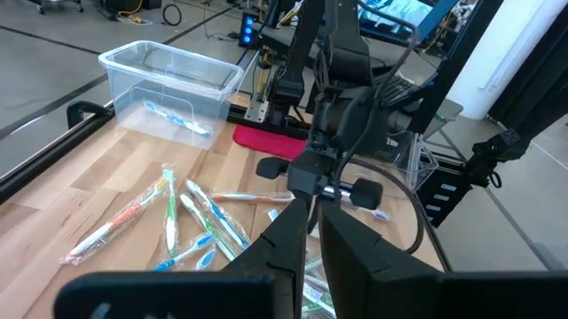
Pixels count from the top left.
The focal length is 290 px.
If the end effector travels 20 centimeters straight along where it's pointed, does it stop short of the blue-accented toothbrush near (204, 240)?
Yes.
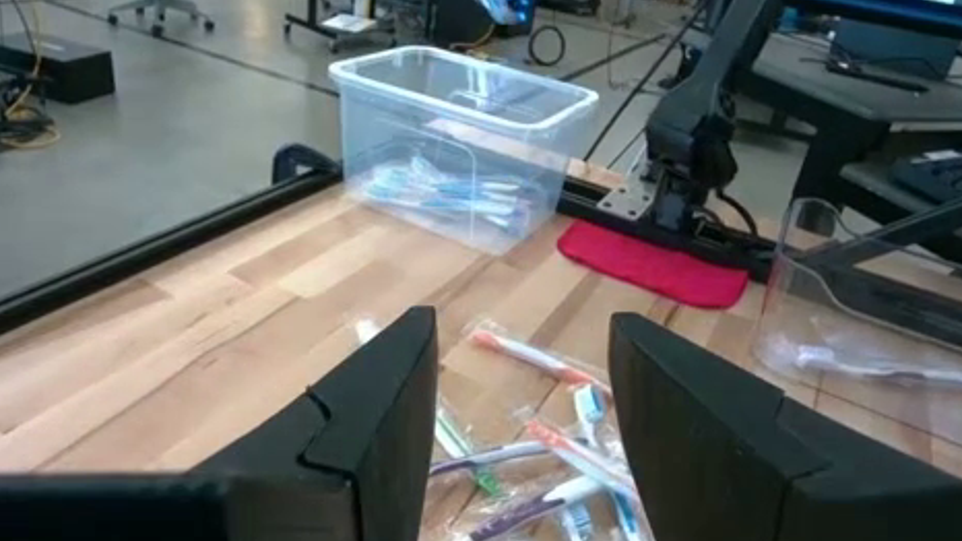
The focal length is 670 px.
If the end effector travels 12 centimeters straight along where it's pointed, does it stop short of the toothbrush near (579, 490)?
Yes.
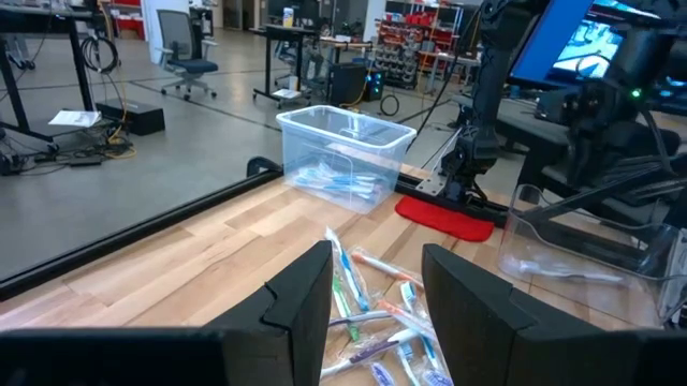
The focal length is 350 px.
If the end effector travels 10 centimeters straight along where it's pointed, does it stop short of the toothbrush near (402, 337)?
Yes.
